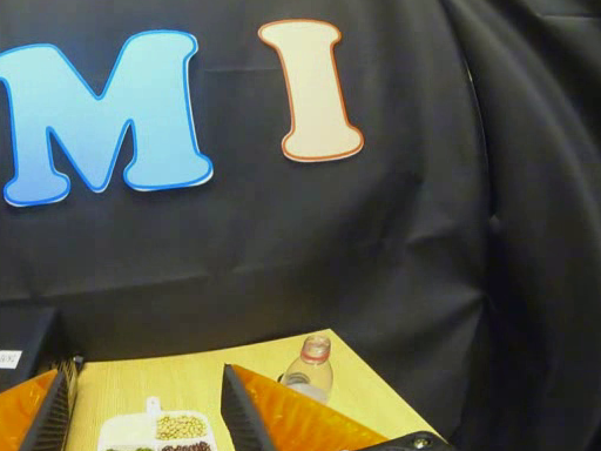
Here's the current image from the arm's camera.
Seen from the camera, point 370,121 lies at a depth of 702 mm.
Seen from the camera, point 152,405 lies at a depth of 465 mm.
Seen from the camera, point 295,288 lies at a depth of 695 mm.
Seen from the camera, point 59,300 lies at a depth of 506 mm.
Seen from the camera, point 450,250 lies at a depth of 819 mm.
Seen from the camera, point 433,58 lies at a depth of 741 mm.
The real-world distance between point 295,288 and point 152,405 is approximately 342 mm.
